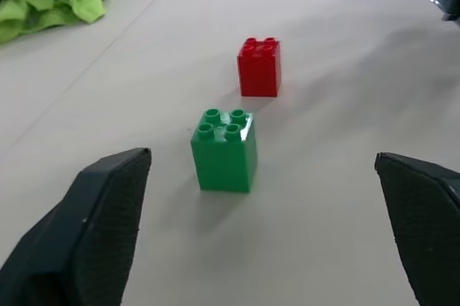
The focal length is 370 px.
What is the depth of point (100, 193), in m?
0.069
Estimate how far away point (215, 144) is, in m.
0.213
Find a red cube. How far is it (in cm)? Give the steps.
Location: (260, 70)
Edges: (259, 41), (259, 96)
Span in pixels = 96 - 41 = 55 px
True span ≈ 4.7 cm
Distance = focal length * true span / span in pixels = 370 * 4.7 / 55 = 31.6 cm
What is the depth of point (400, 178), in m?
0.090
